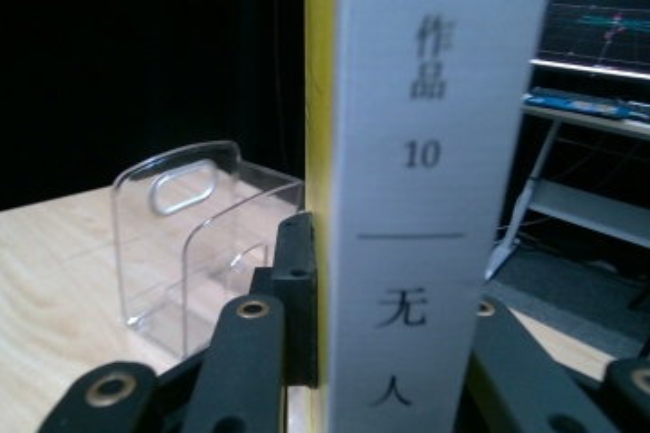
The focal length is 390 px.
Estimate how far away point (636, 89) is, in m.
1.405
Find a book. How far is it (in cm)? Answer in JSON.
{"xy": [417, 69], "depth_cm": 3.8}
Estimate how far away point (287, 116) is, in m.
1.658
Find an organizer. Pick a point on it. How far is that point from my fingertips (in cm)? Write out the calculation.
Where the fingertips would meet: pixel (340, 239), depth ≈ 11.2 cm
Organizer: pixel (203, 202), depth ≈ 38.2 cm
Ahead = object depth − fingertip depth = 38.2 − 11.2 = 27.0 cm
Right of the fingertips ≈ -11.3 cm
Down from the fingertips ≈ -1.9 cm
Distance = √(ahead² + right² + down²) = √(27.0² + (-11.3)² + (-1.9)²) = 29.3 cm
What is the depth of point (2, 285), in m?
0.377
